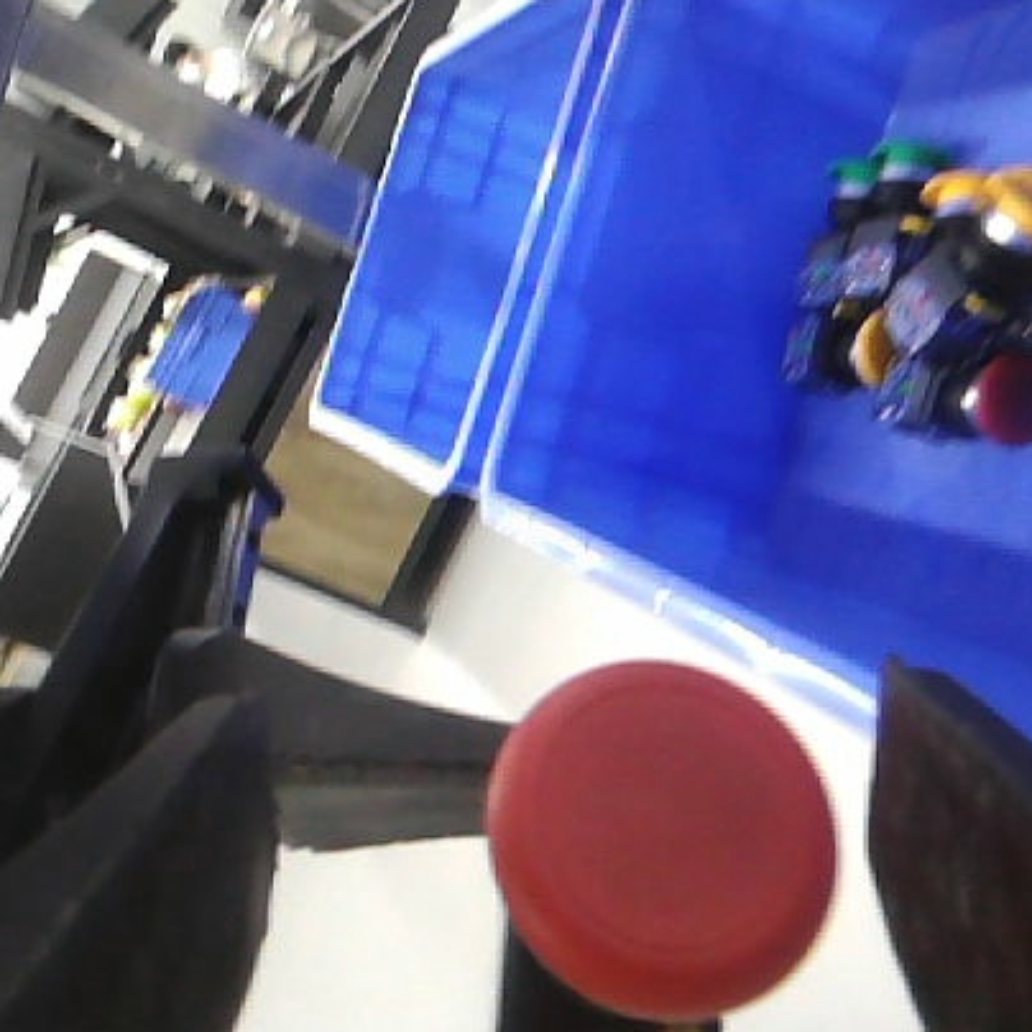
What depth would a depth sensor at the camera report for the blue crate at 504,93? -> 100.7 cm.
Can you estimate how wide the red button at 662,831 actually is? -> 3.7 cm.
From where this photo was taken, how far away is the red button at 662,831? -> 13.4 cm.
